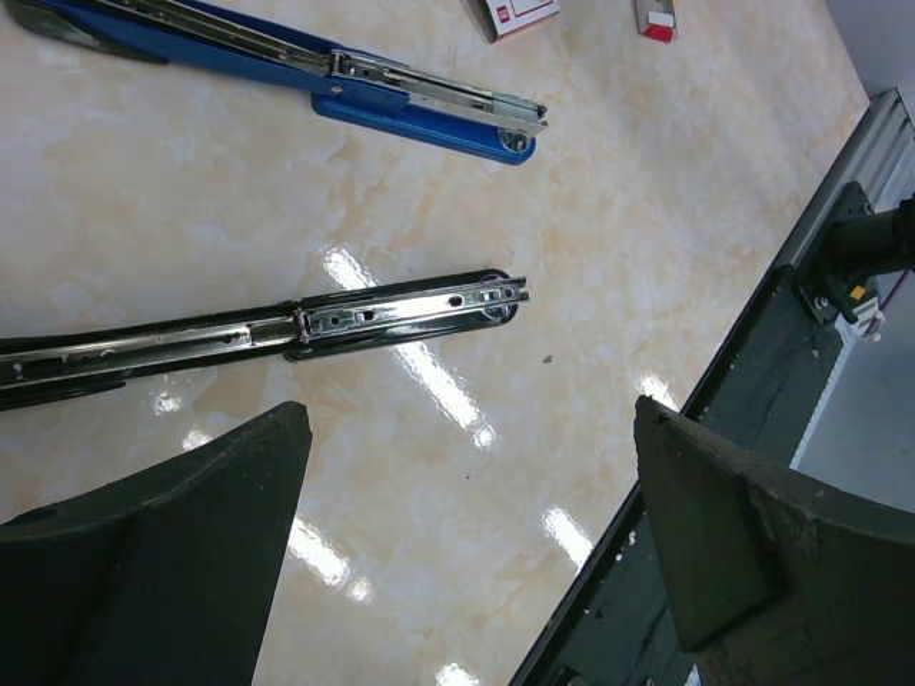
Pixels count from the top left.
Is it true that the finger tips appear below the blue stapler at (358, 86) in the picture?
yes
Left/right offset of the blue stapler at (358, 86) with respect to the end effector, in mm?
left 60 mm
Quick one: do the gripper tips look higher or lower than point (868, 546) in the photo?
higher
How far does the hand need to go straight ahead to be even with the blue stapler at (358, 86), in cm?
about 21.5 cm
